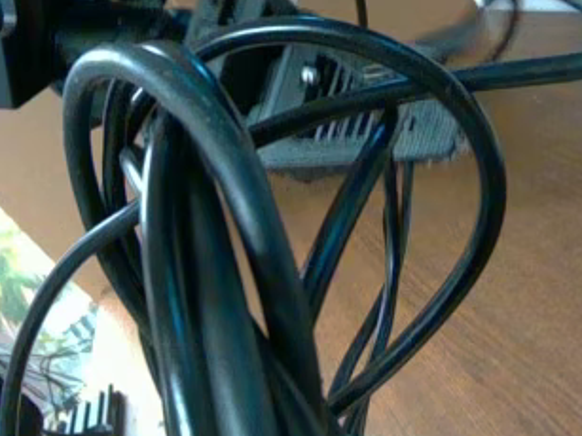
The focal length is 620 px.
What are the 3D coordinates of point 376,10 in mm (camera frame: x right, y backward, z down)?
(139, -996, -339)

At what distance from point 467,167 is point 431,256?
136mm

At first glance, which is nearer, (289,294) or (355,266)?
(289,294)

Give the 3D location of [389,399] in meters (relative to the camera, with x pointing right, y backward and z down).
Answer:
(0.073, -0.462, 0.134)

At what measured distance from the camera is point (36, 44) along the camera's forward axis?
29.4cm

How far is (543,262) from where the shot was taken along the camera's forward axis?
47.9 cm

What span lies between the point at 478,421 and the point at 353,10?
74.7 centimetres

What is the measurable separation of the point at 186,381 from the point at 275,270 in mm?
16

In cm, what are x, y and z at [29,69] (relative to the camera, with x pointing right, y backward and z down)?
(-12.6, -29.3, -7.2)

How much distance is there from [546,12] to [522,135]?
1.048 ft

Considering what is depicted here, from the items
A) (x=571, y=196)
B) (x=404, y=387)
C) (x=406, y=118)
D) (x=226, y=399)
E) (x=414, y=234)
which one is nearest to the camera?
(x=226, y=399)

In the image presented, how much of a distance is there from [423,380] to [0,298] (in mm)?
2466

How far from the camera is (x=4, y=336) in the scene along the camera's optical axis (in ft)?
8.53

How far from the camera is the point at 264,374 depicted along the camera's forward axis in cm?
6.9

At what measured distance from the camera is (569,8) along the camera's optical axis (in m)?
0.81

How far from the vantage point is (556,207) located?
521 millimetres

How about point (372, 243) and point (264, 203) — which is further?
point (372, 243)

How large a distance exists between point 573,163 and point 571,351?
21.8cm

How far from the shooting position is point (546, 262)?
476 mm

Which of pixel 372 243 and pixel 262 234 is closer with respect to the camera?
pixel 262 234

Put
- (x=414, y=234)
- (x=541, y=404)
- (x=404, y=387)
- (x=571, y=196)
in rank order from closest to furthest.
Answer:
(x=541, y=404), (x=404, y=387), (x=571, y=196), (x=414, y=234)

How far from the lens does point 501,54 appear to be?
2.752 ft

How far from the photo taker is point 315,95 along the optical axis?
0.826ft
